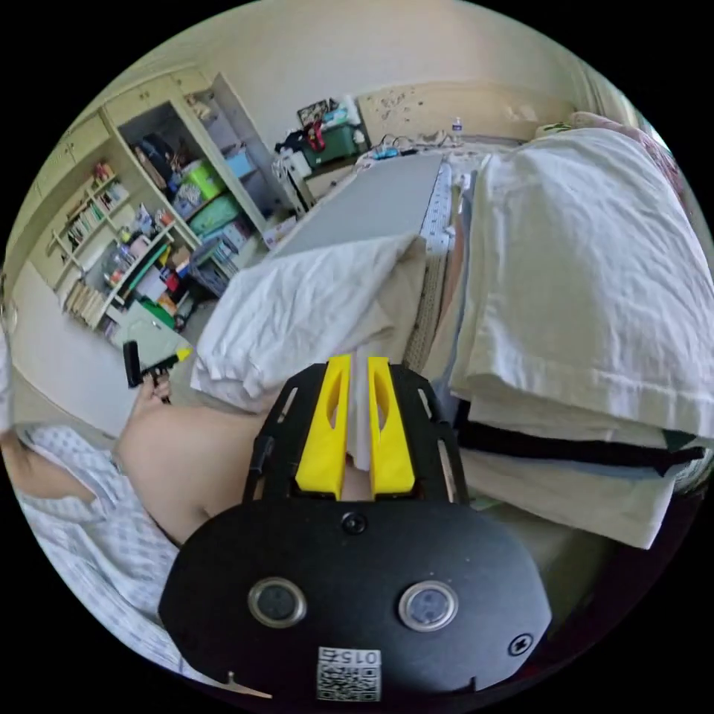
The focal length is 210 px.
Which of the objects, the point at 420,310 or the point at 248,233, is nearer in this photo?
the point at 420,310

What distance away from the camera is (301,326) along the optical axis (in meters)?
0.430

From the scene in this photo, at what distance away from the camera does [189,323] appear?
2.362 metres

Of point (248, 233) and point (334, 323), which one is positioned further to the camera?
point (248, 233)

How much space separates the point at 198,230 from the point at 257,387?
9.648ft

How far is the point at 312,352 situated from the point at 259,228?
9.618 feet

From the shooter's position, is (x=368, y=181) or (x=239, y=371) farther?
(x=368, y=181)

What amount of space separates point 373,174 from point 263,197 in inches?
107.59

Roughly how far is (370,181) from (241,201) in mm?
2195

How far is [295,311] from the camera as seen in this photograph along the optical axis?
0.460 meters

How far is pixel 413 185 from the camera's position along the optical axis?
70.3cm

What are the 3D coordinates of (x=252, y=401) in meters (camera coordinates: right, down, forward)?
(-0.220, 0.076, 0.391)

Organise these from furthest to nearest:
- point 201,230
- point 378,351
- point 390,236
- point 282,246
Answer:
point 201,230 > point 282,246 > point 390,236 > point 378,351

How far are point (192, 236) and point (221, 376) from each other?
2.606m

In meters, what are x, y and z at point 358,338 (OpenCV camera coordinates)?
(-0.005, -0.046, 0.377)

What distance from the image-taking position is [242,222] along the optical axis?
2.382m

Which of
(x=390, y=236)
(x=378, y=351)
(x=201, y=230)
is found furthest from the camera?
(x=201, y=230)

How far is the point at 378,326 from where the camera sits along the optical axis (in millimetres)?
372

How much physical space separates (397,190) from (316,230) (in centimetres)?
40.6

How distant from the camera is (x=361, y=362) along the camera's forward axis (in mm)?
350

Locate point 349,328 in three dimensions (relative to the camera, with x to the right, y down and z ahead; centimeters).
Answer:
(-2.1, -6.6, 39.1)

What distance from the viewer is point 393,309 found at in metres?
0.380

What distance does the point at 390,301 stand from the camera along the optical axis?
1.281 ft
